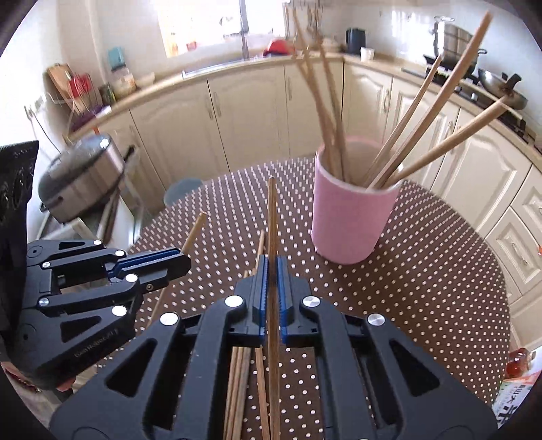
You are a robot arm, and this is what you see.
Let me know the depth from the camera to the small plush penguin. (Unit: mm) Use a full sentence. I can't tell, because I don't see any small plush penguin.
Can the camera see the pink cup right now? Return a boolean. true
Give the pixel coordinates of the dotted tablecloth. (423, 288)
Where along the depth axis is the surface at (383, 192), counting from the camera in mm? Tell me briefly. Roughly 147 mm from the viewpoint.
